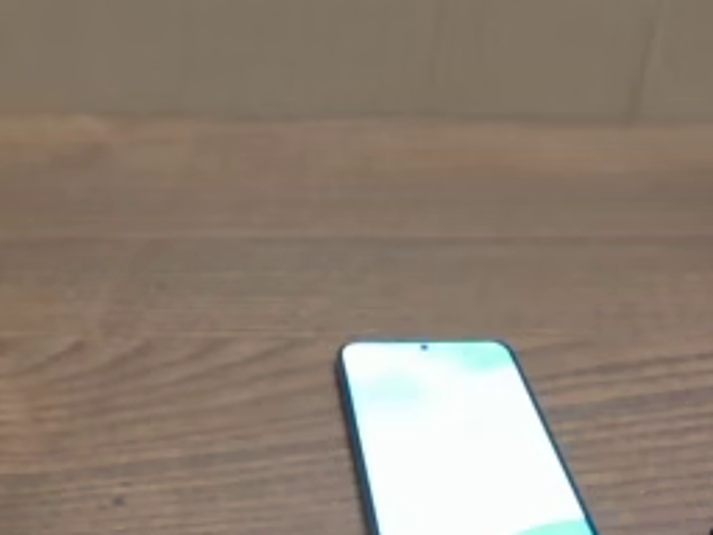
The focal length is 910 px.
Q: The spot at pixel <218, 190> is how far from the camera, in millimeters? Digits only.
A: 516
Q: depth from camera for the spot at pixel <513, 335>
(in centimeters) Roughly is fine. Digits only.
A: 42
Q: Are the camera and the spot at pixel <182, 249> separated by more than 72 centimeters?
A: no
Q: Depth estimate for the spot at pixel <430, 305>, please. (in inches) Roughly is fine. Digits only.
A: 17
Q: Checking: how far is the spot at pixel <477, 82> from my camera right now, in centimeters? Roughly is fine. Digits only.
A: 62
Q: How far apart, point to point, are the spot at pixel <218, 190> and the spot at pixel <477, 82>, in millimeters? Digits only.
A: 205
